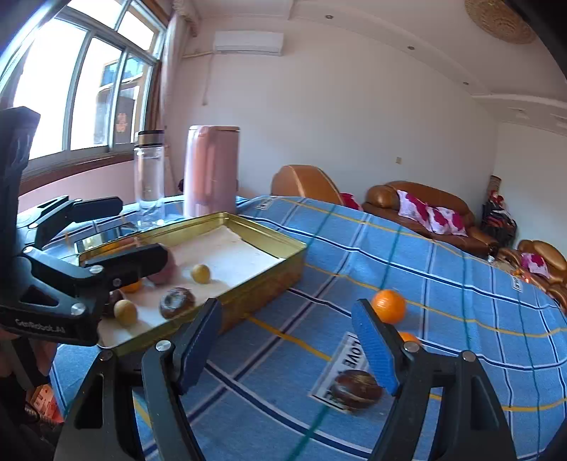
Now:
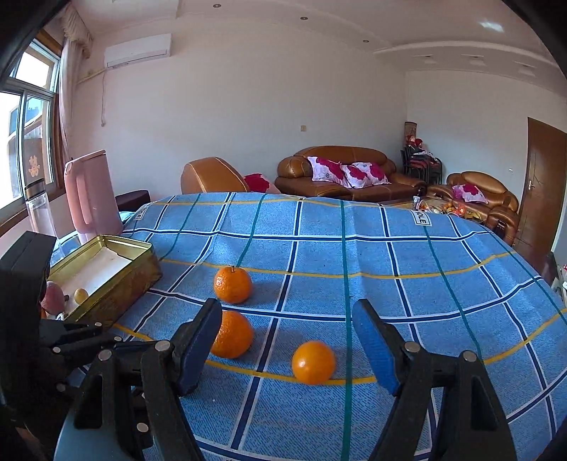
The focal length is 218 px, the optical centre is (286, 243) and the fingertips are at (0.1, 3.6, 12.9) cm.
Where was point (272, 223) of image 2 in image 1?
[408, 256]
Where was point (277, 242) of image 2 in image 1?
[411, 275]
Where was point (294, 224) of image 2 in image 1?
[427, 263]
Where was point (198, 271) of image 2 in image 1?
[344, 284]
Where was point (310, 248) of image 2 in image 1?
[438, 288]
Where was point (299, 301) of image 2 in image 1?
[436, 334]
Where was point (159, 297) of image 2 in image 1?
[305, 301]
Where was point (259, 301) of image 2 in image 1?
[406, 327]
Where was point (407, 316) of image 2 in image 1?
[502, 362]
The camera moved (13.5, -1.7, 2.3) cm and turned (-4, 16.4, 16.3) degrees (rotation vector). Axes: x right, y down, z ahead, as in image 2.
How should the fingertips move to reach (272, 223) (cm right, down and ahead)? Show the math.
In image 1: (408, 256)
Lens distortion: too large to triangulate
Estimated depth ≈ 38.0 cm
Right of the camera = (x - centre x) * depth / focal length = (272 - 286) * 38.0 / 218 = -2.4 cm
Down from the camera = (y - centre y) * depth / focal length = (223 - 243) * 38.0 / 218 = -3.5 cm
Offset = (right, down, depth) - fingertips = (-2.4, -3.5, 38.0) - (0.1, 3.6, 12.9) = (-2.5, -7.1, 25.1) cm
Between the fingers? no
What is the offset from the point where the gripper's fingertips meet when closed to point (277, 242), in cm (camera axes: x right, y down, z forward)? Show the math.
In image 1: (411, 275)
Lens distortion: too large to triangulate
Estimated depth ≈ 35.9 cm
Right of the camera ≈ -1.4 cm
Down from the camera ≈ -0.3 cm
Offset = (right, down, depth) - fingertips = (-1.4, -0.3, 35.9) - (0.1, 3.6, 12.9) = (-1.5, -3.9, 23.0) cm
Between the fingers? no
